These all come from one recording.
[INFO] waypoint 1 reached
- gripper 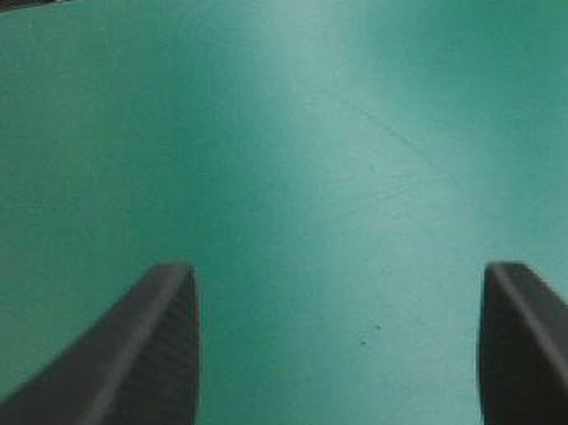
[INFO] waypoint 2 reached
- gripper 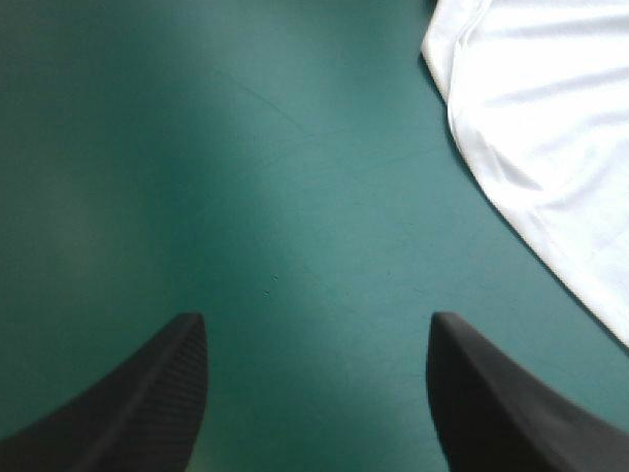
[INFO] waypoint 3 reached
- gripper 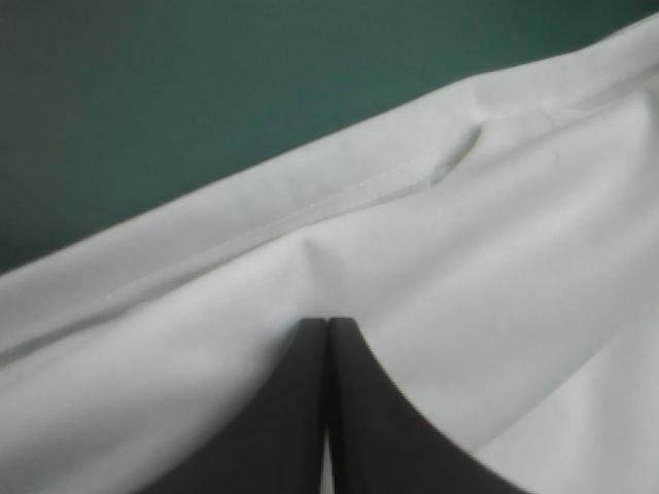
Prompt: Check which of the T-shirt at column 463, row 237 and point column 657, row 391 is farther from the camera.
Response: point column 657, row 391

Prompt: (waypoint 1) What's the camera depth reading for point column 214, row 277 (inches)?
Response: 20.8 inches

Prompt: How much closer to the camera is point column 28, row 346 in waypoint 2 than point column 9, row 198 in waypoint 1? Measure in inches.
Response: 8.2 inches

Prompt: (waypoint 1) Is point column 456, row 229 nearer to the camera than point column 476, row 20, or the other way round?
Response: point column 456, row 229

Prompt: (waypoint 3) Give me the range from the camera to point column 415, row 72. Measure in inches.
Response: 6.1 inches

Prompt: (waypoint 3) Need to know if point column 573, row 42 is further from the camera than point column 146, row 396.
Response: yes

